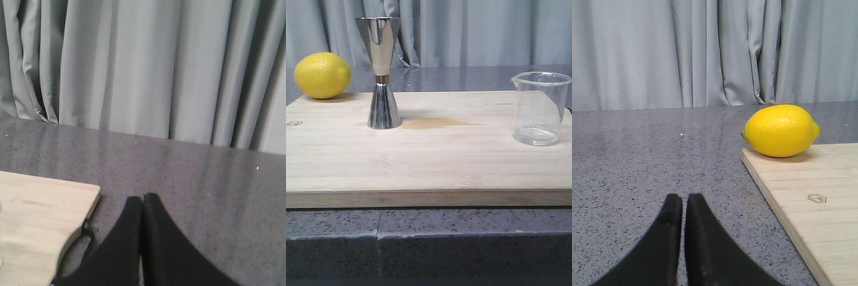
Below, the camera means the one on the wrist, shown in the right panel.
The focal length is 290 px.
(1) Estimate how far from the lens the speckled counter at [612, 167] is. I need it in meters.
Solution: Approximately 0.405 m.
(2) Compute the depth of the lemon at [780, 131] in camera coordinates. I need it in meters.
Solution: The lemon at [780, 131] sits about 0.345 m away.
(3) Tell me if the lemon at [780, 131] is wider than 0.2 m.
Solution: no
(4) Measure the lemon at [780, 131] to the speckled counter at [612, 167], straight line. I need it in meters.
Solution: About 0.226 m, straight-line.
